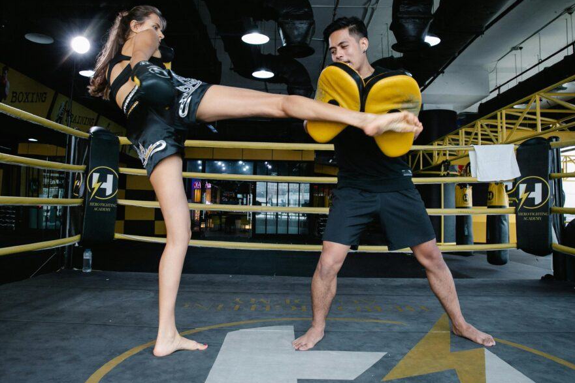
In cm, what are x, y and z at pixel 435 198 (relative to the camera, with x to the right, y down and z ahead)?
(312, 14, 790)

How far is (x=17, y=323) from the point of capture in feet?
4.60

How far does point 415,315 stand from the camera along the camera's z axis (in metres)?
1.62

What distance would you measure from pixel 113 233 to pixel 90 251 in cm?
42

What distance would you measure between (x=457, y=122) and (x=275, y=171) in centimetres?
495

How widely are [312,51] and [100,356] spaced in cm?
466

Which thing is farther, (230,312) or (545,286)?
(545,286)

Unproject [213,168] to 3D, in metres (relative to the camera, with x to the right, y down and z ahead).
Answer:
(-2.03, -0.65, 10.19)

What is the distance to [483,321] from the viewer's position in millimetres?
1559

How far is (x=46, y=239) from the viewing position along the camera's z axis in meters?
6.83

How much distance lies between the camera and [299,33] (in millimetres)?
4544

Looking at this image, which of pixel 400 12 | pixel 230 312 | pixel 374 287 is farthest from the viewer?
pixel 400 12

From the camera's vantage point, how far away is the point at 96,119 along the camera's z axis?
7616mm

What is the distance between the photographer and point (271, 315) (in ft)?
5.20

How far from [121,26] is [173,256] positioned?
84 cm

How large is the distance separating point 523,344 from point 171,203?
1280 mm

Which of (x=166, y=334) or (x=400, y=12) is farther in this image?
(x=400, y=12)

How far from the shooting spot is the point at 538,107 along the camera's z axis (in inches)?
191

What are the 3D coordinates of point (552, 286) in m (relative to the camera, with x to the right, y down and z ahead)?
(1.59, 0.57, 2.28)

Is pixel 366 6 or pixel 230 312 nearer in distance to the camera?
pixel 230 312

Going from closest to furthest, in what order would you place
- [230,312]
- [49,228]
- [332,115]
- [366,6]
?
[332,115] < [230,312] < [366,6] < [49,228]

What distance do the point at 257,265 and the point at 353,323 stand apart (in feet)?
9.02

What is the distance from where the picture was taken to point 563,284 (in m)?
2.35
